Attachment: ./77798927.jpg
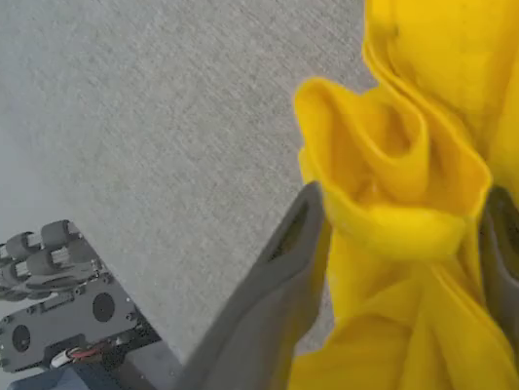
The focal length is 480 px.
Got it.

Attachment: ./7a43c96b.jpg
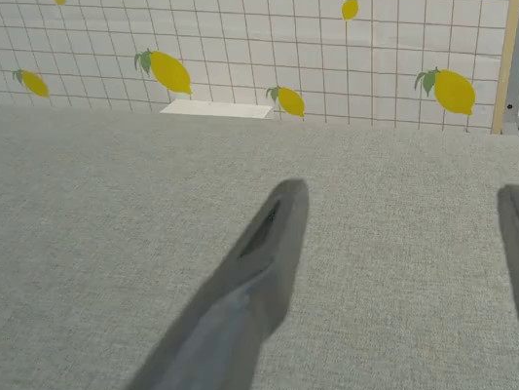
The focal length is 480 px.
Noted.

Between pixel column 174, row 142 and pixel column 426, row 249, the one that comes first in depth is pixel column 426, row 249.
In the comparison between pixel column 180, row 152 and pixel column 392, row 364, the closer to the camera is pixel column 392, row 364.
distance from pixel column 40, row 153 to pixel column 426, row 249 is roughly 33.0cm
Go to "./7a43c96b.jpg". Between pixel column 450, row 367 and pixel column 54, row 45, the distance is 111.1cm.
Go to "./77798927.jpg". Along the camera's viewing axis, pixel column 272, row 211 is 14.2cm out.
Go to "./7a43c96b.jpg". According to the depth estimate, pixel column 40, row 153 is 44.9cm from the camera.
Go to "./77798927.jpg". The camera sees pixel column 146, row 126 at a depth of 16.9cm.
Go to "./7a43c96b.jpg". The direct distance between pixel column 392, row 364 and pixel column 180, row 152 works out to 25.9cm.
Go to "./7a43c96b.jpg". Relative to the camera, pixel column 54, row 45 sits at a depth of 112.1cm.
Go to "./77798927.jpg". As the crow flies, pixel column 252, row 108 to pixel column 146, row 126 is 4.3cm.
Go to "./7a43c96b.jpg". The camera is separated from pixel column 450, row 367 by 21.7cm.
